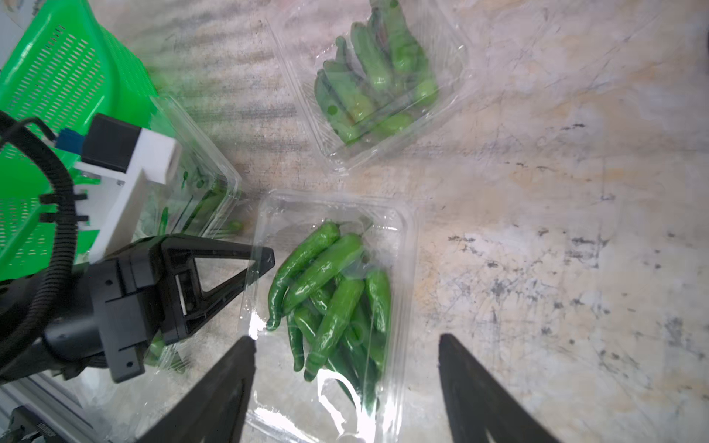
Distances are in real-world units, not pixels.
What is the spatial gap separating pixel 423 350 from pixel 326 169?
18.7 centimetres

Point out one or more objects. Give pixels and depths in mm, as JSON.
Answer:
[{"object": "small green peppers", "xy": [338, 316], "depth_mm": 201}, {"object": "container", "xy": [402, 230], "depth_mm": 233}]

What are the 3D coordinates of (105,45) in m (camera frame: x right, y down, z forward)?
(-0.282, -0.182, 0.290)

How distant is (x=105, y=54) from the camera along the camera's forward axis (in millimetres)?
281

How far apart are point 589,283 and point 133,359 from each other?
0.991 feet

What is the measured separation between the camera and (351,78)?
22.6 cm

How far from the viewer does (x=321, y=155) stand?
0.903 feet

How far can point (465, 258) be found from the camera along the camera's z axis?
21.1 centimetres

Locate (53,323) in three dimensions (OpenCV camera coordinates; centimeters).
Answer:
(-16.7, 5.9, 14.2)

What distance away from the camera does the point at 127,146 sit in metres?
0.159

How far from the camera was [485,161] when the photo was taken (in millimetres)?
215

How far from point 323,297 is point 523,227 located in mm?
173

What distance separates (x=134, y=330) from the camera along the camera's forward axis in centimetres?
14.2

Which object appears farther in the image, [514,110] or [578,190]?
[514,110]

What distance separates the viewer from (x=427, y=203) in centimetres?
22.8

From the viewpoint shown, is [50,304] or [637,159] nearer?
[50,304]

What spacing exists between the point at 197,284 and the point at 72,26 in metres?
0.460
